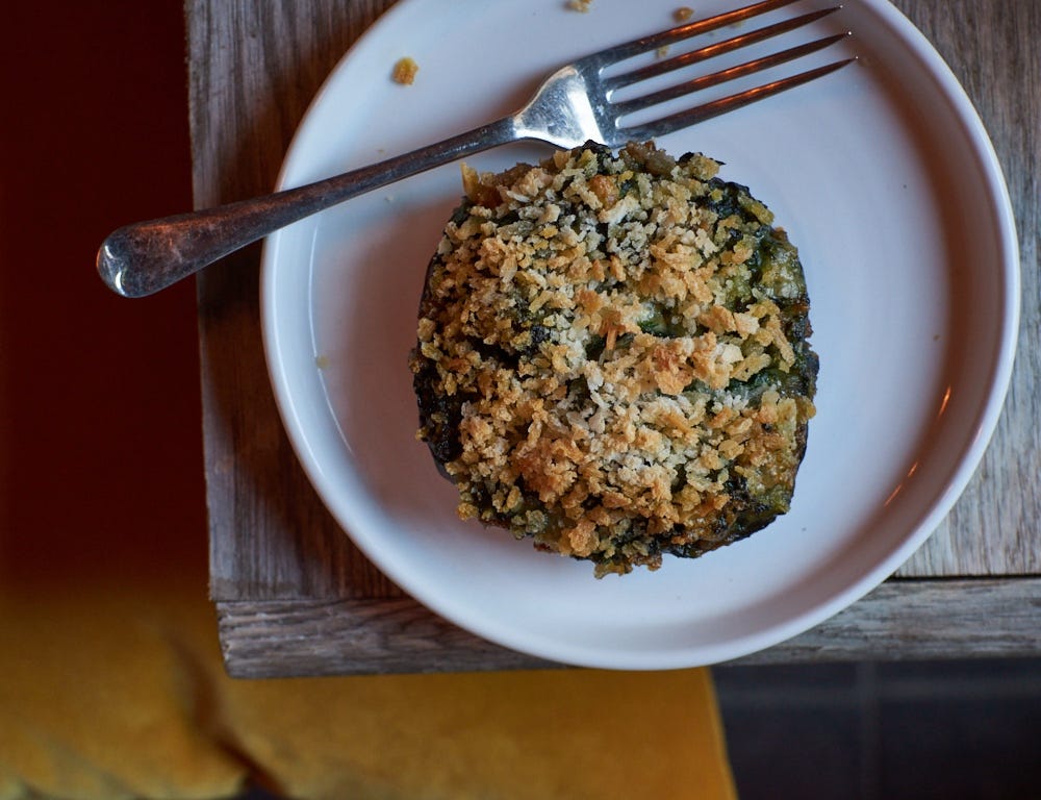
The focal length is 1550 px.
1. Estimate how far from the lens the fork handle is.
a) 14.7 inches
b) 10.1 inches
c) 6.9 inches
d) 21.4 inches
a)
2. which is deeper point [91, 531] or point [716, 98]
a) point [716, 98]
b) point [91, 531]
b)
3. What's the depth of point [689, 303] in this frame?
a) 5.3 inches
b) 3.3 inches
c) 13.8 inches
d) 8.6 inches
c)
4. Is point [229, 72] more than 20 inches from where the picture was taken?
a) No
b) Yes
a)
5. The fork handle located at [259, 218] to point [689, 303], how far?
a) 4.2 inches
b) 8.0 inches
a)
